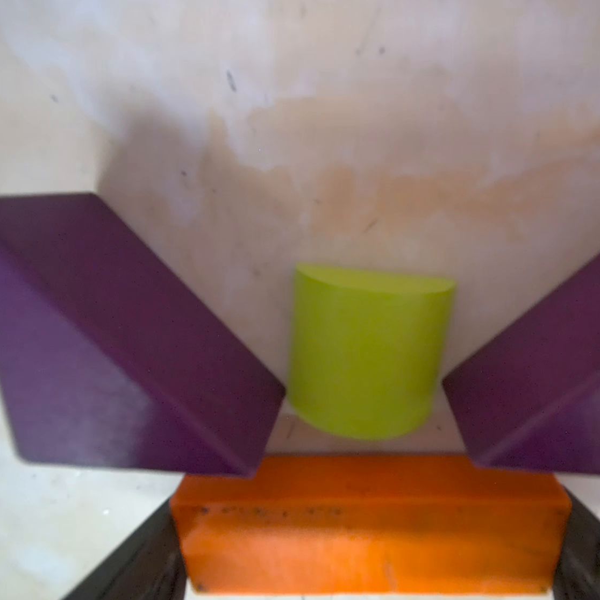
(1) If I wanted my jaws lined up with the lime-green stub seen at x=365, y=354, how far would I slide sideways?
Solution: right: 0.2 centimetres
(2) what is distance of the short orange block seen at x=365, y=527 to the camera
(a) 8.0 centimetres
(b) 4.1 centimetres
Solution: a
(3) What's the image-vertical offset of the lime-green stub seen at x=365, y=354 from the gripper's line in the wrist camera?
(a) down: 4.9 centimetres
(b) up: 4.9 centimetres
Solution: b
